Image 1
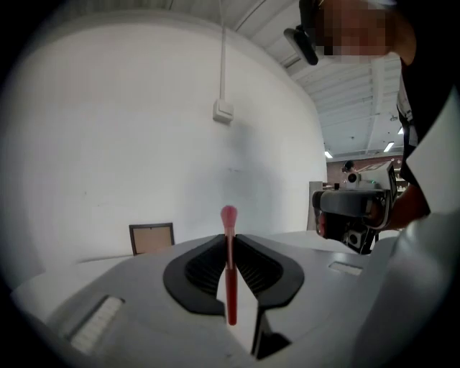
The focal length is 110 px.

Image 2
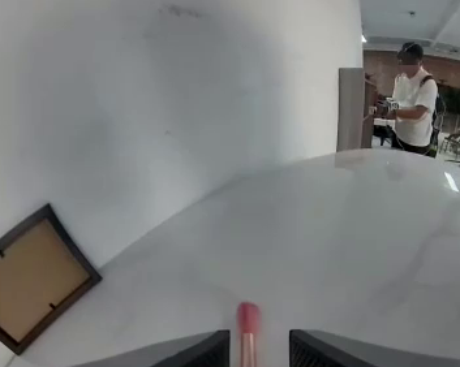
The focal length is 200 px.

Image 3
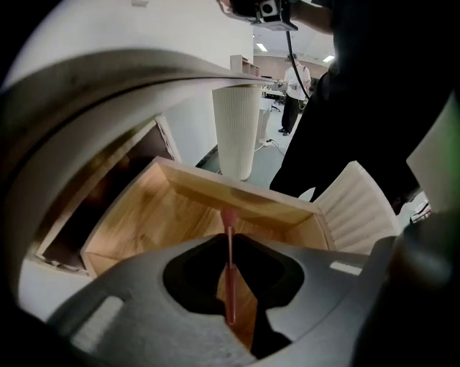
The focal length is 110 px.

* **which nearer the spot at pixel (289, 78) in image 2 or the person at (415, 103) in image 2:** spot at pixel (289, 78) in image 2
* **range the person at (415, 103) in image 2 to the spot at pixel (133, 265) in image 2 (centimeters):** 214.4
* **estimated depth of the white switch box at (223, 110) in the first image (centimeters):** 43.4
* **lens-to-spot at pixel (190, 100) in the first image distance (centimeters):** 40.4
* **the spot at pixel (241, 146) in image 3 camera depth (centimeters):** 65.5
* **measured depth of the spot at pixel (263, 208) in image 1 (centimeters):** 59.6
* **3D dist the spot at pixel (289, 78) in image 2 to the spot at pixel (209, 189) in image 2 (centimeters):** 43.0
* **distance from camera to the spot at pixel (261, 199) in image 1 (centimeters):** 59.0
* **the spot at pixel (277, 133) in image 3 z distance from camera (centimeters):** 178.4
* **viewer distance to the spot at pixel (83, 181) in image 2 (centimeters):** 23.4
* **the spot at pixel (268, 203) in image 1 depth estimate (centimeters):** 61.9
